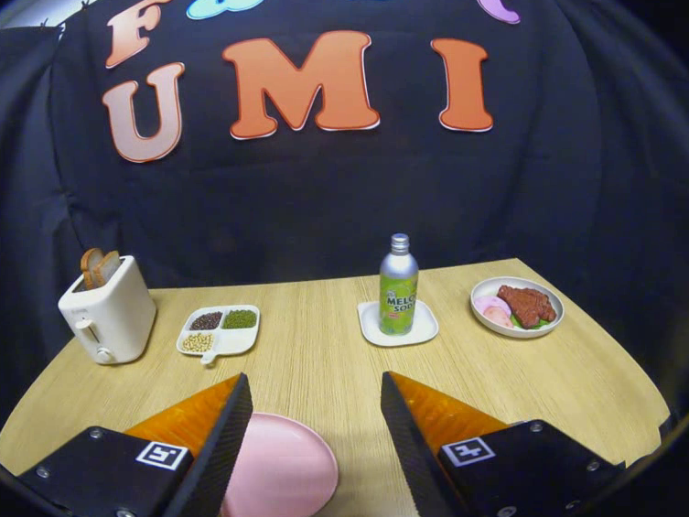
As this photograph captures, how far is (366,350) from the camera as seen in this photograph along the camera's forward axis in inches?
18.80

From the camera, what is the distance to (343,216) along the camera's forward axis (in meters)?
0.737

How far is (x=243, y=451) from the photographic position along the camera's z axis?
10.94 inches

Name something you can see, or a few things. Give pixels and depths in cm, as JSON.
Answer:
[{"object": "white divided dish", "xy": [219, 329], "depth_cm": 52.5}, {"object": "small white tray", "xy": [424, 328], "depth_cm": 51.1}, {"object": "pink plate", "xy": [281, 473], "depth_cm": 25.1}, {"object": "white toaster", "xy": [107, 312], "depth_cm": 37.6}, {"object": "wooden table", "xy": [308, 354], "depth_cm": 47.6}]

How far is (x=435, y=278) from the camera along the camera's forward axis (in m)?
0.687

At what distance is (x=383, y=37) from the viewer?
0.508 meters

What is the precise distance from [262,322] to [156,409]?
0.951ft

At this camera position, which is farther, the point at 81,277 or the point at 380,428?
the point at 81,277

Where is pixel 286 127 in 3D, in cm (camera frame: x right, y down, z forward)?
(-12.5, -34.3, 61.6)

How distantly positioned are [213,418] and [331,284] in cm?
61.9

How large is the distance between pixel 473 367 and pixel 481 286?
224 millimetres

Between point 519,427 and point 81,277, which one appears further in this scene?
point 81,277

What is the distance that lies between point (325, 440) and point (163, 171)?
77.2cm

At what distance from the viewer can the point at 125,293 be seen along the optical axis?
0.443 meters

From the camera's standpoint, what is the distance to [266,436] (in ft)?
0.998

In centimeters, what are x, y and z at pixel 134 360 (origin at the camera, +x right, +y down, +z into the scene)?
(-38.5, 22.1, 42.7)

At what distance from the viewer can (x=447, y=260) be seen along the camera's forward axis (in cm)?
81.8

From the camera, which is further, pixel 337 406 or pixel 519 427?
pixel 337 406
